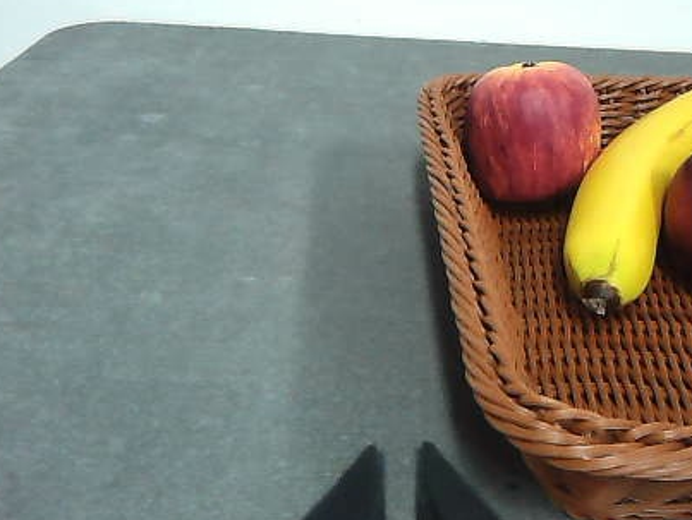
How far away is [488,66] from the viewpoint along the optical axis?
64.9 centimetres

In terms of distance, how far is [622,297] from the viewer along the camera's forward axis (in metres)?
0.297

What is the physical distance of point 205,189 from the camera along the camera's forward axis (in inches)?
17.45

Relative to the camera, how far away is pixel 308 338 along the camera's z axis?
330 mm

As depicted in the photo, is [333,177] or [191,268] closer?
[191,268]

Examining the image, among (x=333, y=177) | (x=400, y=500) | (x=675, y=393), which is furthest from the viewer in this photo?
(x=333, y=177)

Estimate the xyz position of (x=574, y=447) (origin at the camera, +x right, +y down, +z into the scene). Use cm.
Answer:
(6.0, 4.9, 20.1)

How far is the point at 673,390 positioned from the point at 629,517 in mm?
65

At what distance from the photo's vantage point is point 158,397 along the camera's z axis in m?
0.299

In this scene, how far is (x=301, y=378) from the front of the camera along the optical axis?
1.012 ft

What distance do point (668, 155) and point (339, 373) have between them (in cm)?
18.7

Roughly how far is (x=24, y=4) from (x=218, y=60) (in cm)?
18.3

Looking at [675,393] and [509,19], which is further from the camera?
[509,19]

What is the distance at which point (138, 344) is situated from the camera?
0.327 meters

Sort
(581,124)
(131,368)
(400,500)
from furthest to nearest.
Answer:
(581,124), (131,368), (400,500)

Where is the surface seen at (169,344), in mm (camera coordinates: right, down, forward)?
(-73, 35, 327)

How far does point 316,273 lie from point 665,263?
163mm

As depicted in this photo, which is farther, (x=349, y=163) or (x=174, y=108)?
(x=174, y=108)

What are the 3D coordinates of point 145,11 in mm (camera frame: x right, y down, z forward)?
(-172, -215, 696)

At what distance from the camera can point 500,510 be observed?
0.253 m

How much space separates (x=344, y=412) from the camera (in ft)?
0.958

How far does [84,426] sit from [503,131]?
0.728ft

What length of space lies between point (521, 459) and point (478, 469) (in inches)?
0.65
